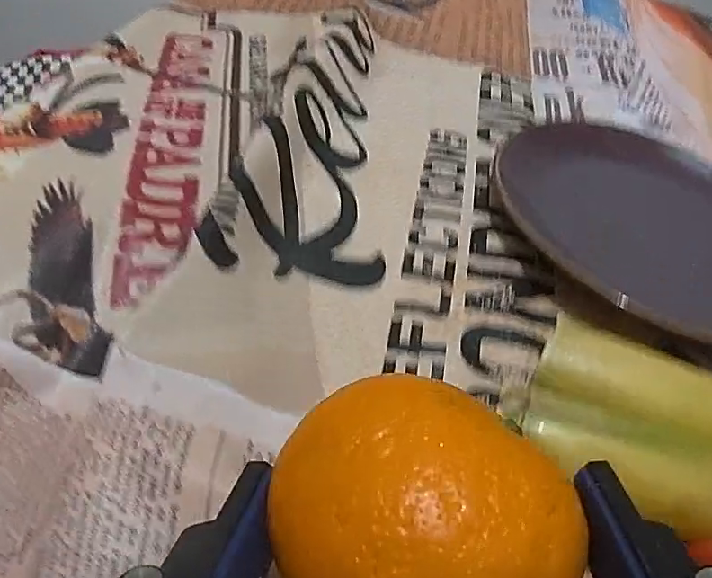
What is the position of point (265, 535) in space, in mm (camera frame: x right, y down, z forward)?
(-18, 45, 95)

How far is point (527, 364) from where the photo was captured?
20.8 centimetres

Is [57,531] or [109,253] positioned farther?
[109,253]

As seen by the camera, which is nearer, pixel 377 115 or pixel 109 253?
pixel 109 253

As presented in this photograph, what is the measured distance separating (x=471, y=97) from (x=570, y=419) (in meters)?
0.282

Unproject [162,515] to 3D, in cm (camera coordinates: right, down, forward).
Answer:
(-5.8, 6.4, 14.4)

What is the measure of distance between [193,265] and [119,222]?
2.39 inches

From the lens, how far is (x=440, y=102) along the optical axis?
1.187 ft

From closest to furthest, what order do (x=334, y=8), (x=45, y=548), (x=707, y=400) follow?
(x=45, y=548) → (x=707, y=400) → (x=334, y=8)

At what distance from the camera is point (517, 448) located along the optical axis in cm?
9.1

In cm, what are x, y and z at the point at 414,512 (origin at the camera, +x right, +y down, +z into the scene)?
(0.8, 3.4, 7.9)

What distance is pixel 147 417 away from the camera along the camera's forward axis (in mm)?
163

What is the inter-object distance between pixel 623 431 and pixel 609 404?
0.058 feet

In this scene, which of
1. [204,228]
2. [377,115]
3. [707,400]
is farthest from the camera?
[377,115]

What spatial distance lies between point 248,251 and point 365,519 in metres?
0.166

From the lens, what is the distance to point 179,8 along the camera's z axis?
0.406 m

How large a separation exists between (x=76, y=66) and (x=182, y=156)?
0.375 feet

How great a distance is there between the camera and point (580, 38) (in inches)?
18.28

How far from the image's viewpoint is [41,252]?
220mm

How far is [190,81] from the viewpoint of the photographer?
33.5 cm

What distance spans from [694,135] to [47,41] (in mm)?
1468

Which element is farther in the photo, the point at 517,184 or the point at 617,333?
the point at 517,184

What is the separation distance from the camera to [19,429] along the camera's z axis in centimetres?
18.6
